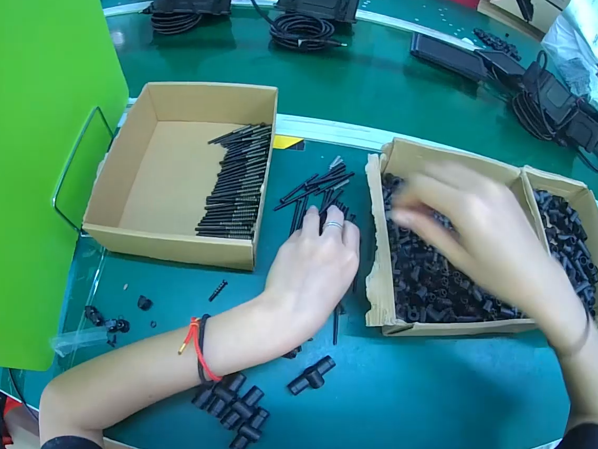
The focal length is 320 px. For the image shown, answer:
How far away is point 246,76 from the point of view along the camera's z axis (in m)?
0.639

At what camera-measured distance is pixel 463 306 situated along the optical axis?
313mm

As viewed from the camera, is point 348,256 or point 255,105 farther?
point 255,105

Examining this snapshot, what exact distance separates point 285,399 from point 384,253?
170 millimetres

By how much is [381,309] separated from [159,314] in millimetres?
220

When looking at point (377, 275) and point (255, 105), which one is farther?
point (255, 105)

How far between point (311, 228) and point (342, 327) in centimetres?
10.7

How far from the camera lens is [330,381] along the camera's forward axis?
292mm

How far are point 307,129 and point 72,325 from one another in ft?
1.261

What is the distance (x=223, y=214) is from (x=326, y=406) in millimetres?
232

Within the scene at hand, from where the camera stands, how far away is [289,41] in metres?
0.524

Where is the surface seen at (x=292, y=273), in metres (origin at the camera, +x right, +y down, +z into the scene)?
(-0.006, 0.040, 0.259)

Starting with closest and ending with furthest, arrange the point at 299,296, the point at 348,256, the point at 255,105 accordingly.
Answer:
the point at 299,296 < the point at 348,256 < the point at 255,105

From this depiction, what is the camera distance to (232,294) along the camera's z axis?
1.050 feet

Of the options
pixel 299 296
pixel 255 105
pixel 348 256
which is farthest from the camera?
pixel 255 105

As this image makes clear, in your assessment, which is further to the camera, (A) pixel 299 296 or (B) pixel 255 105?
(B) pixel 255 105

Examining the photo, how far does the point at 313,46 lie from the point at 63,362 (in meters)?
0.615

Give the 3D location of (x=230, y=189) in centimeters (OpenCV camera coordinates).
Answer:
(-7.9, -4.1, 36.7)

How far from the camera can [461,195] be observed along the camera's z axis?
0.194 meters

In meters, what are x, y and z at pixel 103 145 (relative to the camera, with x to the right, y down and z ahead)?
(-0.255, -0.110, 0.359)

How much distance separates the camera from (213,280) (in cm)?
32.4

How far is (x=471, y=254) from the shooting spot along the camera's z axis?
0.658 feet

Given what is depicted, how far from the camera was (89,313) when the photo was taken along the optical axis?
0.279 m
